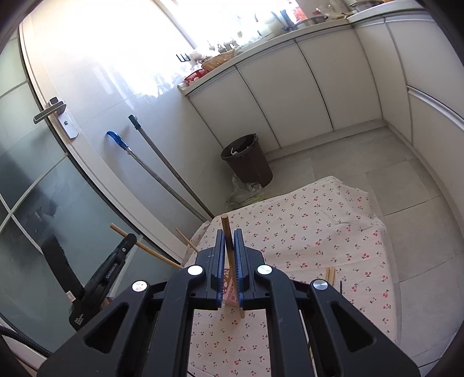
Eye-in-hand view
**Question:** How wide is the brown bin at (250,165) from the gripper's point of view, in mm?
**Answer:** Around 210mm, I'd say.

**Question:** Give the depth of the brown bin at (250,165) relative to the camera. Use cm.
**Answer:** Roughly 103.9cm from the viewpoint.

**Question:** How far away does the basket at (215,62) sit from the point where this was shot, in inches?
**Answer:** Around 38.2in.

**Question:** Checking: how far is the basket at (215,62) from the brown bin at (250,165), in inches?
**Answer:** Around 29.7in.

